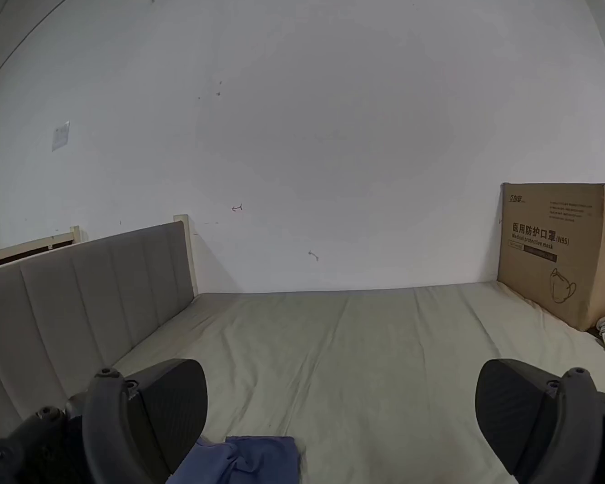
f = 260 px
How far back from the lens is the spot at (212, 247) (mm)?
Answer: 1186 mm
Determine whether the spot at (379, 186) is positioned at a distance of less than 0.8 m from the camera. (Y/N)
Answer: N
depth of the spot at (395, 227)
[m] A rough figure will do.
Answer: 1.07 m
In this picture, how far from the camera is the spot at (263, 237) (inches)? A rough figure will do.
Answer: 45 in
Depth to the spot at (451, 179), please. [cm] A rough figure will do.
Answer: 100 cm
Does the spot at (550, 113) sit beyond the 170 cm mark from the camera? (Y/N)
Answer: N
